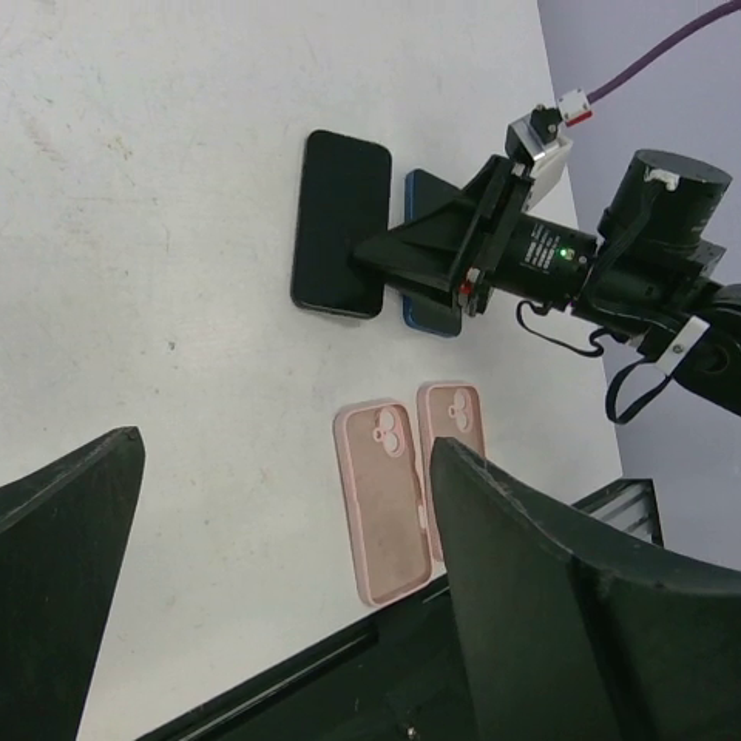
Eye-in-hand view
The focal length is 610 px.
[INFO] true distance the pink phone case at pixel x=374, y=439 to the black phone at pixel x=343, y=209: 18 cm
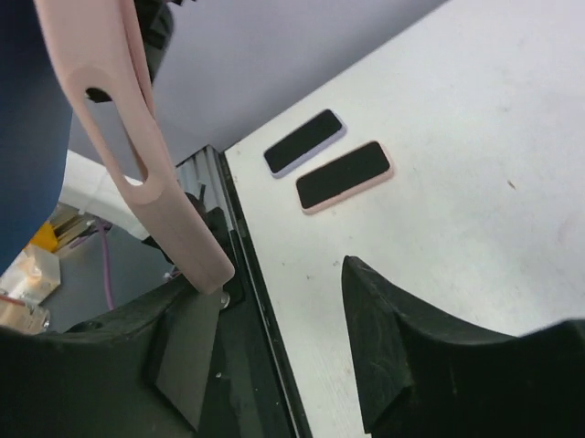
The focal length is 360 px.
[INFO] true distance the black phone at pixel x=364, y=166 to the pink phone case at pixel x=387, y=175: 4 cm
